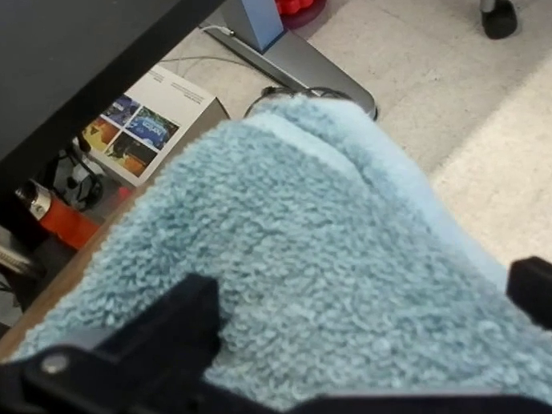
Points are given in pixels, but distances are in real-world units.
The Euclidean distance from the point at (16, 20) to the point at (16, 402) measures 17.6 centimetres.
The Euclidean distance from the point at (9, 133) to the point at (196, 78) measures 94.6 centimetres.
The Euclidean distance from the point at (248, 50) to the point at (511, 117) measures 46.0 centimetres.
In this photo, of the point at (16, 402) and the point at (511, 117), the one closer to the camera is the point at (16, 402).
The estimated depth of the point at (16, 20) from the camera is 22.1 centimetres.
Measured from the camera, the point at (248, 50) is 106.2 centimetres away.
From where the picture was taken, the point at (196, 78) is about 111.5 centimetres away.
